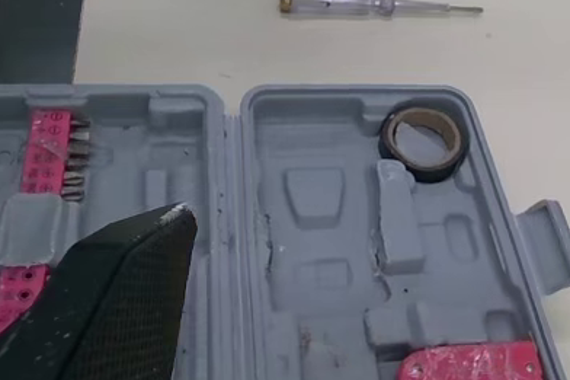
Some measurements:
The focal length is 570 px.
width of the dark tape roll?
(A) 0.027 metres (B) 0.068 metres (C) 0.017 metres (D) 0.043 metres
D
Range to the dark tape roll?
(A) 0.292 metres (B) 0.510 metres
A
